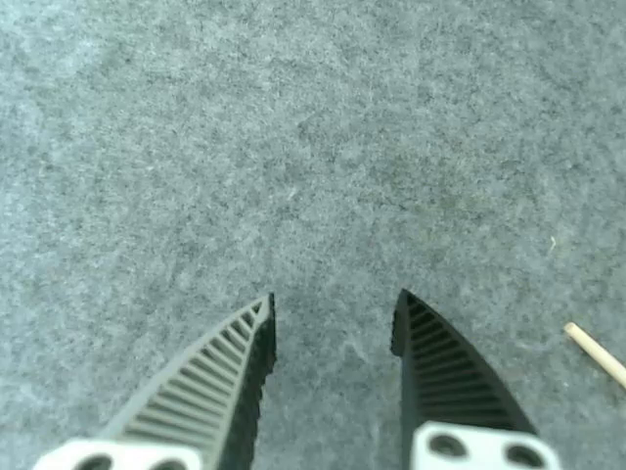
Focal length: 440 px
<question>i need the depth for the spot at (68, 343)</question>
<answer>roughly 13 centimetres</answer>
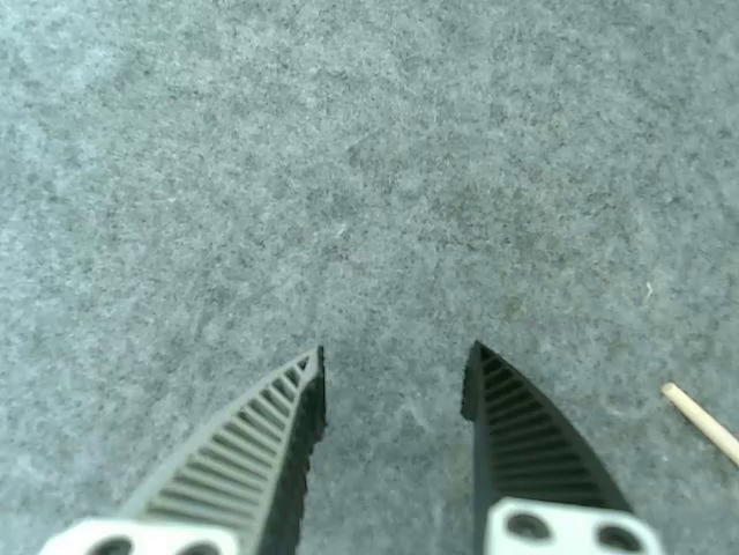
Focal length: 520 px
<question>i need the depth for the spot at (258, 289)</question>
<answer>roughly 15 centimetres</answer>
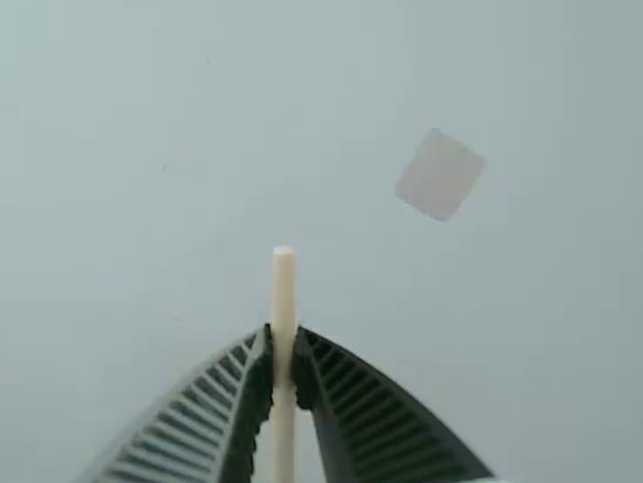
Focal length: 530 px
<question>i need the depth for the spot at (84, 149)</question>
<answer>roughly 33 centimetres</answer>
